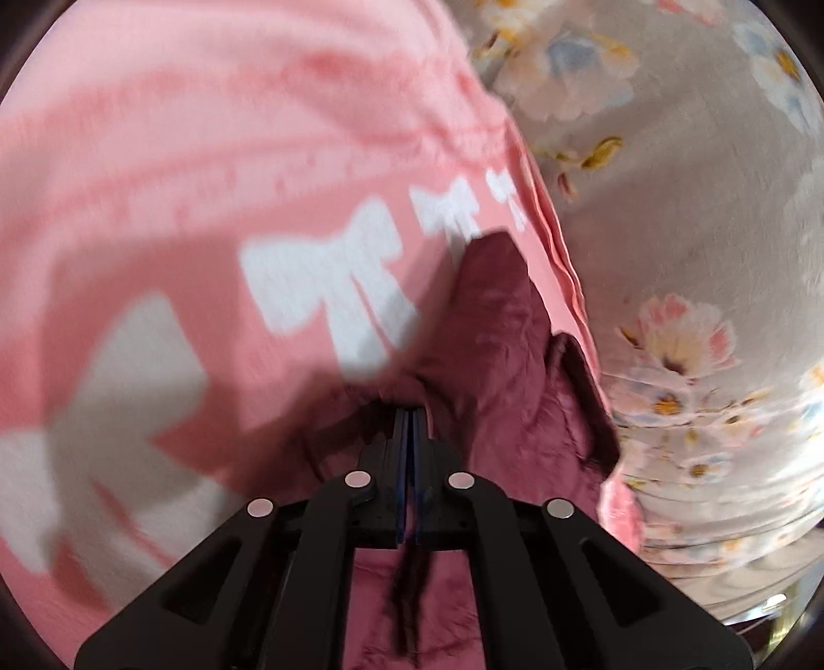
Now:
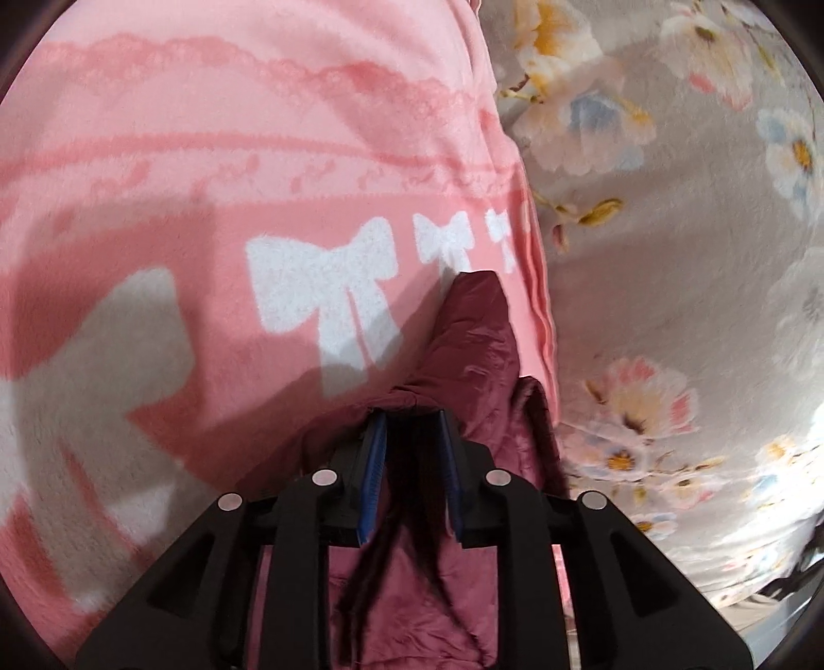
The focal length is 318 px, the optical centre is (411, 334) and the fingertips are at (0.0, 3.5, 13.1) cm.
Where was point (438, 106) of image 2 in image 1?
[408, 79]
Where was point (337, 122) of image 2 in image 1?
[309, 117]
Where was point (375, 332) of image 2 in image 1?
[389, 313]
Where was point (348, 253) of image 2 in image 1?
[346, 241]
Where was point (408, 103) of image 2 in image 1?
[377, 83]
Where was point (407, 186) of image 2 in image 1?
[396, 163]
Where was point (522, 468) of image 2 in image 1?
[569, 426]
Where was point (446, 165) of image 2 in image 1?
[432, 134]
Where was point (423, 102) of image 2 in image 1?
[392, 78]
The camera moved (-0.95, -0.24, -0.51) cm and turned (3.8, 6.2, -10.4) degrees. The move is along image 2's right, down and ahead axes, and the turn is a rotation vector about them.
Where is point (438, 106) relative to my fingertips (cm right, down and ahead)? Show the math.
Same point in image 1: (408, 79)
Lens distortion: too large to triangulate
Estimated depth: about 21.1 cm
Right of the camera: about 2.2 cm
Down from the camera: about -18.8 cm
From the fingertips = (right, down, depth) - fingertips = (2.2, -18.8, 21.1) - (0.0, 3.5, 13.1) = (2.2, -22.3, 8.0) cm
Between the fingers? no
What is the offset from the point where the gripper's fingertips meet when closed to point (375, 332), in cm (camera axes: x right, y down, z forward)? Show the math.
Same point in image 1: (389, 313)
Lens distortion: small
With the camera's turn undone = (389, 313) rotated by (-3.8, -6.2, 10.4) degrees = (357, 327)
Disparity in x = 357 - 375 = -18 px
Pixels from centre = 357 - 411 = -54 px
Depth = (focal length * move right - pixels from centre * move ahead) / disparity = (318 * (-0.95) - (-54) * (-0.51)) / (-18) = (-302.1 - 27.54) / (-18) = -329.64 / (-18) = 18.3 cm
Right of the camera = (x - centre x) * depth / focal length = (375 - 411) * 18.3 / 318 = -2.1 cm
Down from the camera = (y - centre y) * depth / focal length = (332 - 334) * 18.3 / 318 = -0.1 cm
From the fingertips = (right, down, depth) - fingertips = (-2.1, -0.1, 18.3) - (0.0, 3.5, 13.1) = (-2.1, -3.6, 5.2) cm
Between the fingers? no
